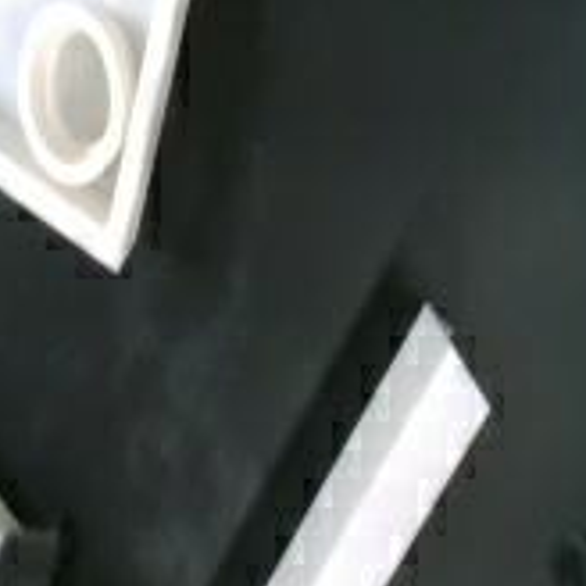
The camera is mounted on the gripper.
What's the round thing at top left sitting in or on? The white ring is inside a white tray-like piece with a raised rim.
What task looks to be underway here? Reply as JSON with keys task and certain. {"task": "possibly handling or assembling white parts on a dark surface", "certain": false}
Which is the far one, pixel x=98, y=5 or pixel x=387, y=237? Pixel x=387, y=237
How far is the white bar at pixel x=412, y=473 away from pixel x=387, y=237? 5.2cm
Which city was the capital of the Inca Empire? Cusco, in present-day Peru, was the capital of the Inca Empire.
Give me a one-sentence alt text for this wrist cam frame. White parts, including a long bar and a ring in a rimmed piece, on a dark surface.
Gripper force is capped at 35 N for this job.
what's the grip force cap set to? 35 N
